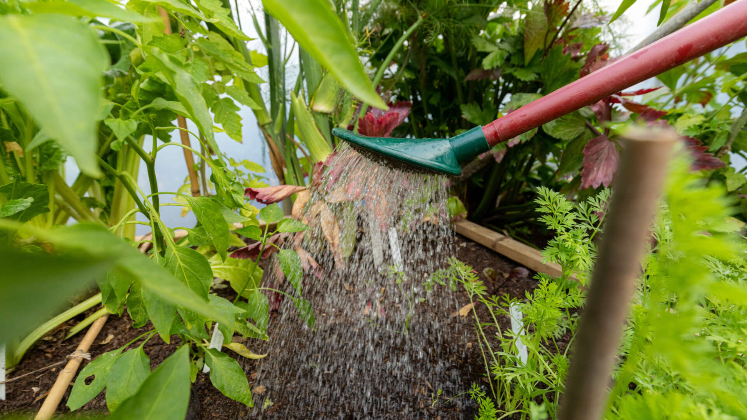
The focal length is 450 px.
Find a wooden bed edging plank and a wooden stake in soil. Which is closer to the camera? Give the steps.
Wooden bed edging plank: pixel (507, 247), depth ≈ 90.6 cm
Wooden stake in soil: pixel (182, 124), depth ≈ 77.0 cm
Comparison: 77.0 < 90.6
Closer to the camera: wooden stake in soil
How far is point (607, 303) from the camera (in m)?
0.22
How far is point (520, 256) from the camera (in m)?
0.88
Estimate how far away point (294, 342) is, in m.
0.72
